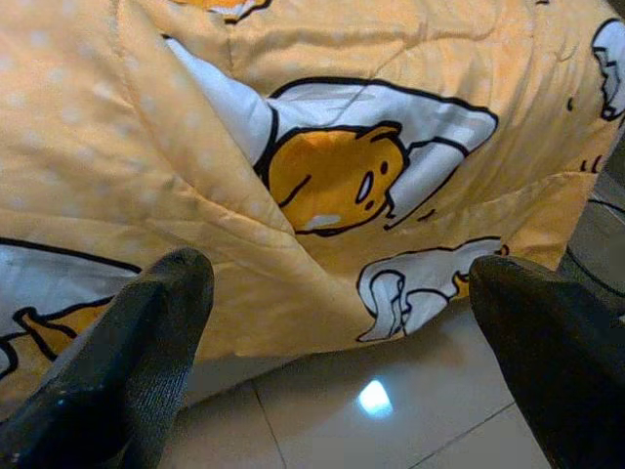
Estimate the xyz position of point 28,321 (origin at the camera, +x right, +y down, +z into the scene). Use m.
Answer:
(-0.200, 0.064, 0.283)

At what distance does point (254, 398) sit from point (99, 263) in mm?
508

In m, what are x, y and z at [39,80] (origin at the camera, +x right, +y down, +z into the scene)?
(-0.162, -0.091, 0.238)

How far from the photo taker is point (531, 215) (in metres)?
0.58

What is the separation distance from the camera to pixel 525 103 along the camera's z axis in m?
0.40

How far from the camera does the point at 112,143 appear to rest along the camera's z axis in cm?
25.1

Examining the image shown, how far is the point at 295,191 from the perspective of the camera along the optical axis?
0.33 meters

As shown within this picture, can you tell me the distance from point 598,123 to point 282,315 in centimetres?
44.8

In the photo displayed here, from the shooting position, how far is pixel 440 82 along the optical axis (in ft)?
1.15

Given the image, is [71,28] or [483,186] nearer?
[71,28]

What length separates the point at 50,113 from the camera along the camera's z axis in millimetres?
239

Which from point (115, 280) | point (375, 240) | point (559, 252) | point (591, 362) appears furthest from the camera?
point (559, 252)

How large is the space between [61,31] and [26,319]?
7.66 inches

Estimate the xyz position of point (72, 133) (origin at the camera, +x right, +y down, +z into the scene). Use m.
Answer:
(-0.146, -0.061, 0.243)

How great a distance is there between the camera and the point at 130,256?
0.29m

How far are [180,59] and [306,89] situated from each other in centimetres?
9.3

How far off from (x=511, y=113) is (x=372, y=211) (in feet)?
0.57

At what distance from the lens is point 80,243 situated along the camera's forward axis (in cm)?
26.8

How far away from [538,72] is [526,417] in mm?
425

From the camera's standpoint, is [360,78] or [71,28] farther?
[360,78]

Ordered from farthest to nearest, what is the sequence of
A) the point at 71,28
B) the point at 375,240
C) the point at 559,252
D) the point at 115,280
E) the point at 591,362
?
1. the point at 559,252
2. the point at 375,240
3. the point at 115,280
4. the point at 71,28
5. the point at 591,362

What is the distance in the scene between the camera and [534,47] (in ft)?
1.33

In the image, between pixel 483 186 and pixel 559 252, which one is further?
pixel 559 252
